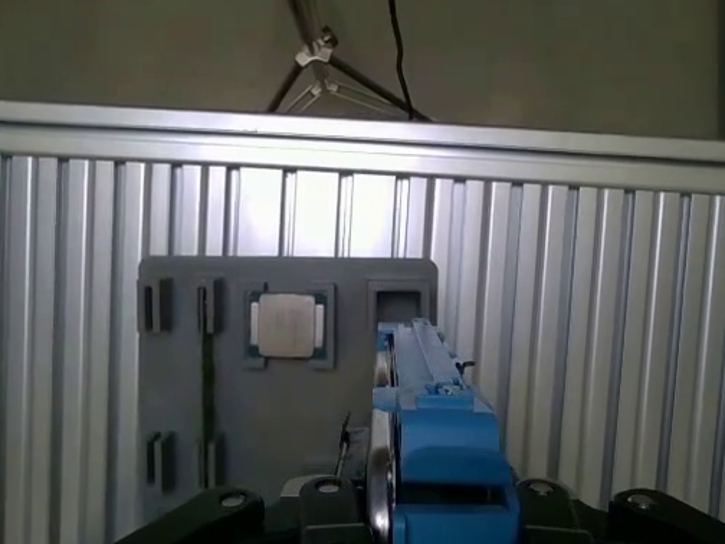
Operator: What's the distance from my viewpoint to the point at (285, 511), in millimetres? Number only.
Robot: 103
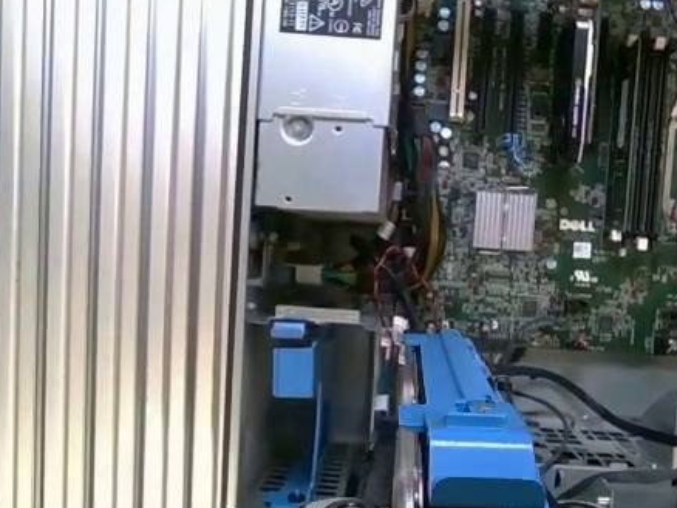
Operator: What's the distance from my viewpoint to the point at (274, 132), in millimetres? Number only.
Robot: 310
